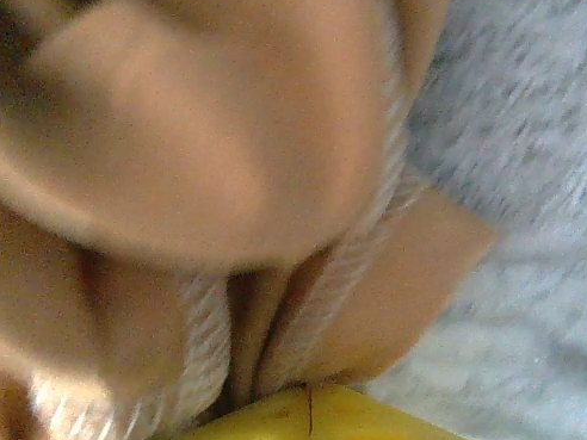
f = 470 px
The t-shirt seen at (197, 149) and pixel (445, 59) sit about 4 centimeters from each other.
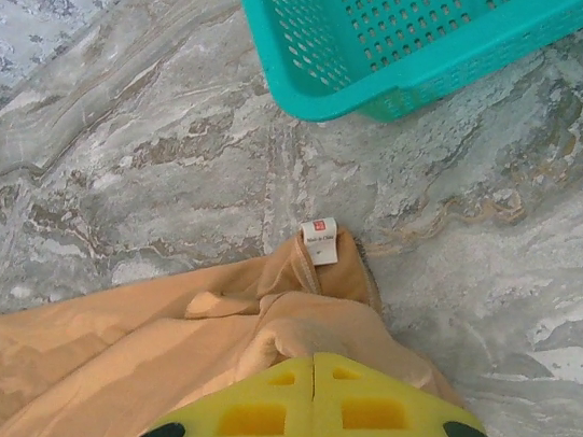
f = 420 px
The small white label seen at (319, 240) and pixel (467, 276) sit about 10 centimeters from each other.
